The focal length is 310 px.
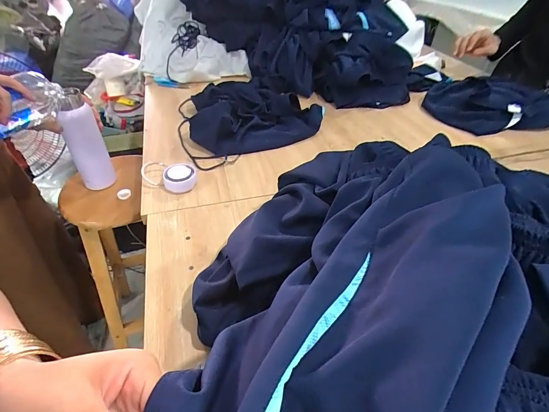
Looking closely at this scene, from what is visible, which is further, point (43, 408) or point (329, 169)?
point (329, 169)

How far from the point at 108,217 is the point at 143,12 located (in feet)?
5.16

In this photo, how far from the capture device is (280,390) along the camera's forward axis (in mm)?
170

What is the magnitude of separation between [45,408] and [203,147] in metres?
0.68

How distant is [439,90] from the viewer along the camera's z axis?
0.93 m

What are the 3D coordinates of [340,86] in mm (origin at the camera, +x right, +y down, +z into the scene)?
(187, -344, 918)

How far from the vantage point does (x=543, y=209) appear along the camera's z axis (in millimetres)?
322

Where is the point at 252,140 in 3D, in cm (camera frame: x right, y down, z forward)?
(-5.7, -16.1, 77.1)

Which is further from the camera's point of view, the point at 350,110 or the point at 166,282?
the point at 350,110

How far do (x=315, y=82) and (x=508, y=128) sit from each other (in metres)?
0.51

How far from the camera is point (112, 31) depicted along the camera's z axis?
86.63 inches

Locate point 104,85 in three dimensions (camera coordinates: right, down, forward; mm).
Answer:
(-854, -604, 1516)

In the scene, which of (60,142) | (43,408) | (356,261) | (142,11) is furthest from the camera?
(142,11)

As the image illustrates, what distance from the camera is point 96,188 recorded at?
0.77 metres

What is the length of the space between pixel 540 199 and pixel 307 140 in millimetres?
523

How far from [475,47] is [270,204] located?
915mm

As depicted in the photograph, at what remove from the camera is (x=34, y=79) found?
22.27 inches

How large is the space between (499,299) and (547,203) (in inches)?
7.86

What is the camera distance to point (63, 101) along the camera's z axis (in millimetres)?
641

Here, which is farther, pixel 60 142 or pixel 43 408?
pixel 60 142

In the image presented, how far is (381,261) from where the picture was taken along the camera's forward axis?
0.856 ft

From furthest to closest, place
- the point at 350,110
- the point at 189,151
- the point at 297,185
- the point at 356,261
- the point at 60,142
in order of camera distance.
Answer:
the point at 60,142 > the point at 350,110 > the point at 189,151 > the point at 297,185 > the point at 356,261

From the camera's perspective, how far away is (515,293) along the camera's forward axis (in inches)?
8.03
